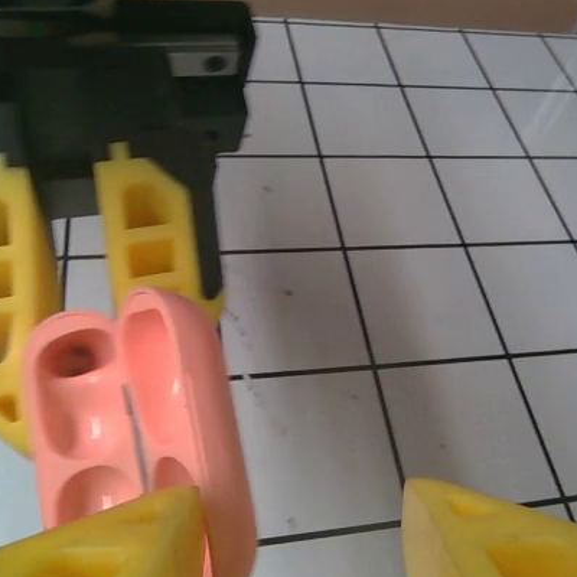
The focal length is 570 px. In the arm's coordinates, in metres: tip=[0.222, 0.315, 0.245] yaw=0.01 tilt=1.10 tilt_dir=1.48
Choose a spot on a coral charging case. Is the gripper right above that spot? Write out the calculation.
Coral charging case: at (127, 390)
Spot straight below the gripper: below the image
Gap right in the image ≈ -0.033 m
Gap up in the image ≈ 0.024 m
Image right, in the arm's axes = (cos(yaw), sin(yaw)) = (cos(0.01), sin(0.01)) = (1.000, 0.010)
Image up, in the arm's axes = (-sin(yaw), cos(yaw)) = (-0.010, 1.000)
Move = gap right · image right + gap up · image up = -0.033 · (1.000, 0.010) + 0.024 · (-0.010, 1.000) = (-0.033, 0.024) m
Goal = tip + move = (0.222, 0.315) + (-0.033, 0.024) = (0.189, 0.339) m
Length of the move = √((-0.033)² + 0.024²) = 0.041 m
Lined up (within 0.02 m)? 0.041 ≥ 0.02, so no
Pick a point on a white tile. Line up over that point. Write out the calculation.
White tile: at (426, 313)
Spot straight below the gripper: below the image
Gap right in the image ≈ 0.138 m
Gap up in the image ≈ 0.206 m
Image right, in the arm's axes = (cos(yaw), sin(yaw)) = (cos(0.01), sin(0.01)) = (1.000, 0.010)
Image up, in the arm's axes = (-sin(yaw), cos(yaw)) = (-0.010, 1.000)
Move = gap right · image right + gap up · image up = 0.138 · (1.000, 0.010) + 0.206 · (-0.010, 1.000) = (0.136, 0.207) m
Goal = tip + move = (0.222, 0.315) + (0.136, 0.207) = (0.358, 0.522) m
Length of the move = √(0.136² + 0.207²) = 0.248 m
Lined up before the move (within 0.02 m)? 0.248 ≥ 0.02, so no
